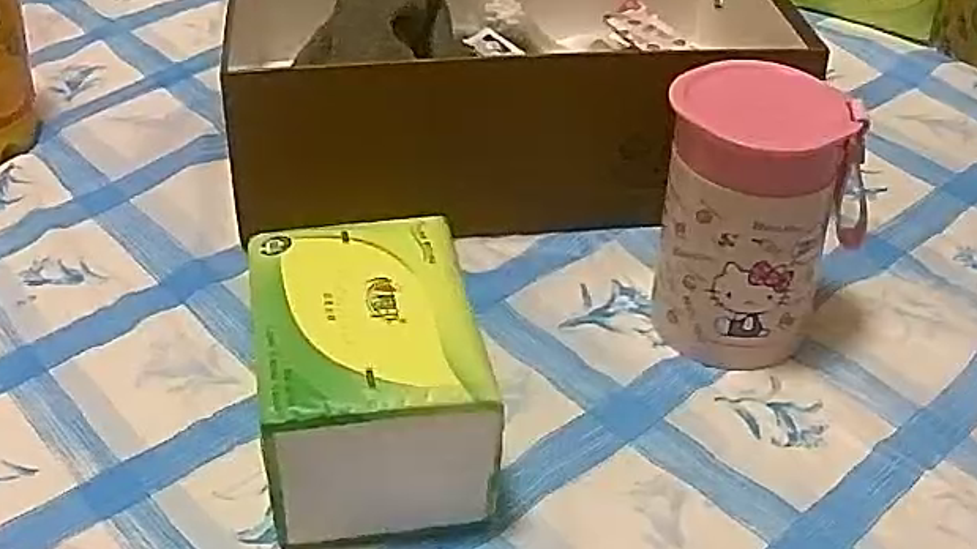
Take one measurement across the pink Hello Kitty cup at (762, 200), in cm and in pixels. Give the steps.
Physical span: about 16.0 cm
Edge pixels: (749, 370), (773, 63)
Span in the image = sqrt((773 - 749)^2 + (370 - 63)^2) = 308 px
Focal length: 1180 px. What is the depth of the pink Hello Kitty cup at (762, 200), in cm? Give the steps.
Distance from the camera = focal length * physical span / span in the image = 1180 * 16.0 / 308 = 61.3 cm
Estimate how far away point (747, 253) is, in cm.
57.4
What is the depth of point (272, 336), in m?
0.491
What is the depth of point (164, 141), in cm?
75.9
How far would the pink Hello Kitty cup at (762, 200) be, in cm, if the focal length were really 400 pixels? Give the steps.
Distance from the camera = focal length * physical span / span in the image = 400 * 16.0 / 308 = 20.8 cm
